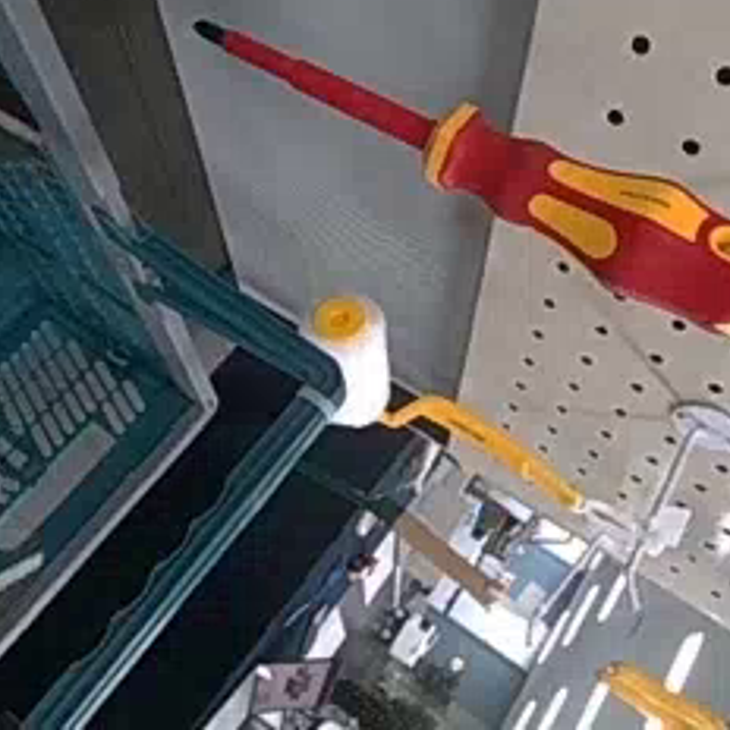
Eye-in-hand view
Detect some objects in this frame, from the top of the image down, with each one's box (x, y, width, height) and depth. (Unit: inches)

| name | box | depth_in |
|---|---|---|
| white tape roll | [302, 296, 88, 132] | 12.9 |
| yellow handled tool | [378, 396, 207, 117] | 13.9 |

